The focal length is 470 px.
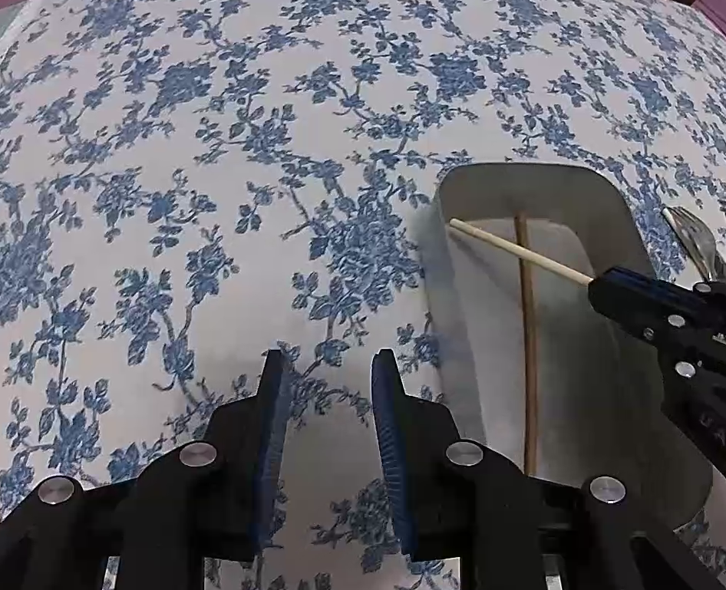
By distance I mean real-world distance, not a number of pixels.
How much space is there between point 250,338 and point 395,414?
0.544ft

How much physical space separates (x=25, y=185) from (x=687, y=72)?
0.711 metres

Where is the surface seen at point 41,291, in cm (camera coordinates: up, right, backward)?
(-0.3, -19.8, -24.4)

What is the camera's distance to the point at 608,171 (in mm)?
333

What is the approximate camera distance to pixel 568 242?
29.5 centimetres

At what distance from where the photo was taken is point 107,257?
0.260m

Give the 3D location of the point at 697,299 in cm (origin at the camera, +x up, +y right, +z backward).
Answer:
(-0.6, 13.9, -16.0)

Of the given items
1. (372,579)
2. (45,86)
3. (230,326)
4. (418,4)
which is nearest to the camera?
(372,579)

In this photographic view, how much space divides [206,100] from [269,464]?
31.9cm

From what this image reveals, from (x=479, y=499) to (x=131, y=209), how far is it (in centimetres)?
28.0

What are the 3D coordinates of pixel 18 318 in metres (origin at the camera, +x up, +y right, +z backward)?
(-0.020, -0.211, -0.234)

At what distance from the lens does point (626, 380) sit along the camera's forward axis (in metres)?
0.252

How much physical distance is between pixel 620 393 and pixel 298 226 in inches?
8.74

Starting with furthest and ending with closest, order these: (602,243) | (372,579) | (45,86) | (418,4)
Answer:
(418,4) > (45,86) > (602,243) > (372,579)

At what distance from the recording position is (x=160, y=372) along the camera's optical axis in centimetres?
23.4

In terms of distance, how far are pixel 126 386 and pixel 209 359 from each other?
0.049 meters

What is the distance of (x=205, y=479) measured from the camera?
7.8cm

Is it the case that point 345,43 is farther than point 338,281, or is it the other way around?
point 345,43

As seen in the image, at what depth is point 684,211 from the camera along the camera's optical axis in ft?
1.052

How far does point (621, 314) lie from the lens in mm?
180

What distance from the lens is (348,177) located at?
30.4cm

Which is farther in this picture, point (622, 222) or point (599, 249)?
point (599, 249)

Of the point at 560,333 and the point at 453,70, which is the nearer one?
the point at 560,333
